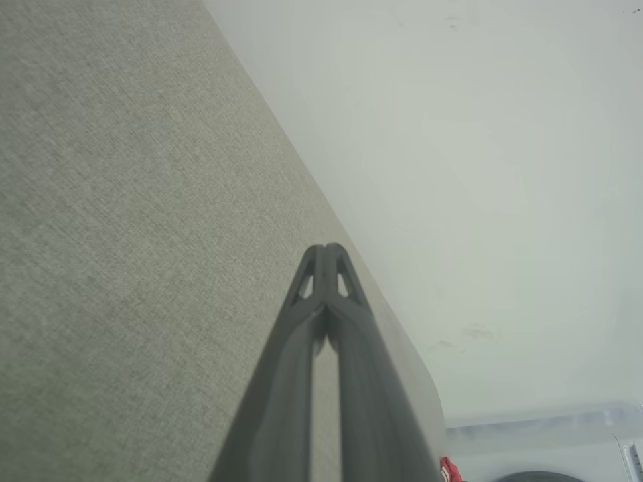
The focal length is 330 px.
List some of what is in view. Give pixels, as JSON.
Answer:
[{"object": "garment", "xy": [449, 471]}, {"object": "white appliance", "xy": [569, 442]}]

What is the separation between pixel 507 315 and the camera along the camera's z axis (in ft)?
2.73

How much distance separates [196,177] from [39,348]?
13.9 centimetres

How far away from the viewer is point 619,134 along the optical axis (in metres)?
0.53

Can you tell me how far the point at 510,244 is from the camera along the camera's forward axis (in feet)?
2.30

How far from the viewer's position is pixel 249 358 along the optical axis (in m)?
0.23

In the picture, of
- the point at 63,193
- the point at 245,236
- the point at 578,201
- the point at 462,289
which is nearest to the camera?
the point at 63,193

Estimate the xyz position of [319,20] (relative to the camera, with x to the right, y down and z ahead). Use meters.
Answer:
(-0.003, -0.348, 0.502)

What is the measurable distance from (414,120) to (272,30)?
280mm

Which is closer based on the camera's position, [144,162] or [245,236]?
[144,162]

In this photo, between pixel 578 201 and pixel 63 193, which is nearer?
pixel 63 193

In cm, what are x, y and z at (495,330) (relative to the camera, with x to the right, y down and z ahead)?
(46.8, 24.1, 86.8)

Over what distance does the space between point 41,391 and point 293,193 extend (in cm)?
27.1

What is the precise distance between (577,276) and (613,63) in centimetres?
46.6

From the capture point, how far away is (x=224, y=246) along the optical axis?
0.788 ft

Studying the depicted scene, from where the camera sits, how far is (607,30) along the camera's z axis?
1.468ft

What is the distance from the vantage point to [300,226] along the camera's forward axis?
0.36m

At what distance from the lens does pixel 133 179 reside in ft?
0.63
